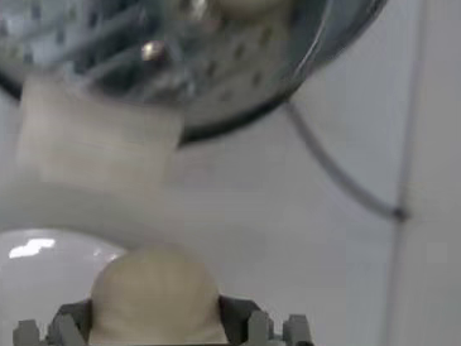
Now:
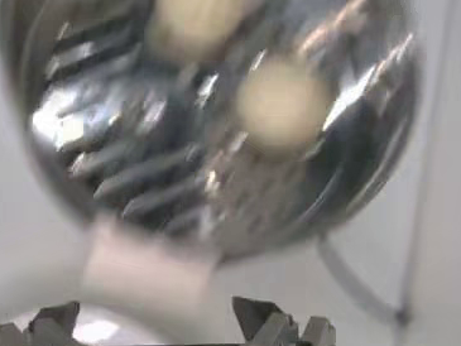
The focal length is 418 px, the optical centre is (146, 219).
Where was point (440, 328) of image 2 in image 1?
[439, 223]
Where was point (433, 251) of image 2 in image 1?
[430, 142]
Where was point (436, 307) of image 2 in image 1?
[434, 201]
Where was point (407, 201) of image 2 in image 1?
[399, 88]
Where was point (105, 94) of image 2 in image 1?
out of view
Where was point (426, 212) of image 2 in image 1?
[420, 99]
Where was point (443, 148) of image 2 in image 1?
[437, 26]
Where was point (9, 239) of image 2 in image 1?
out of view
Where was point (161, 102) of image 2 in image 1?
out of view
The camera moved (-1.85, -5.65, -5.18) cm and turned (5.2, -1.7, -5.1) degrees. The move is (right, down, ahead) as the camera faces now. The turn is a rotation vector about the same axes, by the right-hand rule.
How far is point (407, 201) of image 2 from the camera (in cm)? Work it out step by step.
Match in image 1: (399, 88)
Lens distortion: small
Without the rotation = (399, 88) rotated by (-5.2, 1.7, 5.1) degrees = (420, 150)
Disparity in y = 150 − 201 = -51 px
Pixels from centre = 150 − 219 = -69 px
Depth = (focal length × move down − pixels from centre × move ahead) ÷ disparity = (418 × (-5.65) − (-69) × (-5.18)) ÷ (-51) = (-2361.7 − 357.42) ÷ (-51) = -2719.12 ÷ (-51) = 53.3 cm
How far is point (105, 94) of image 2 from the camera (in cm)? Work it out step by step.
Match in image 1: out of view, so can't triangulate
Depth by eye ≈ 34.5 cm
